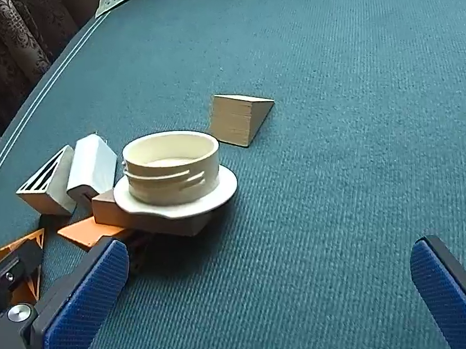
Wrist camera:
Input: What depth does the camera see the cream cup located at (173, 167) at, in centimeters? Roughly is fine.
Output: 15 centimeters
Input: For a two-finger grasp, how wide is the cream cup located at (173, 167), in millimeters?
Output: 46 millimeters
